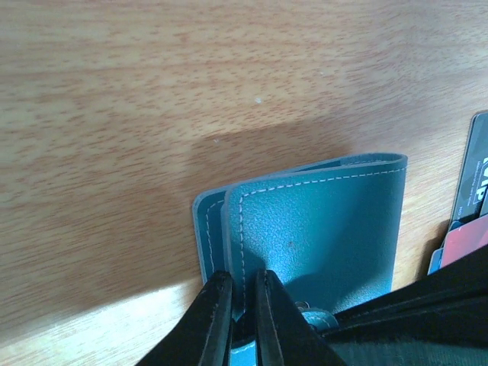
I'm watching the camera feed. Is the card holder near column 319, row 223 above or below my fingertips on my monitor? Above
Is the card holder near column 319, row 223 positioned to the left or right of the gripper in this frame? Right
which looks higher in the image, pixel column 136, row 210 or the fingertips Pixel column 136, row 210
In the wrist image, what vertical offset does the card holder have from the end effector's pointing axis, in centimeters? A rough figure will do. 2 centimeters up
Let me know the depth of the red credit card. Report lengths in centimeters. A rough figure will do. 18 centimeters
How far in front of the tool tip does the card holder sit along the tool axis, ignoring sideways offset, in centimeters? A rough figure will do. 1 centimeter
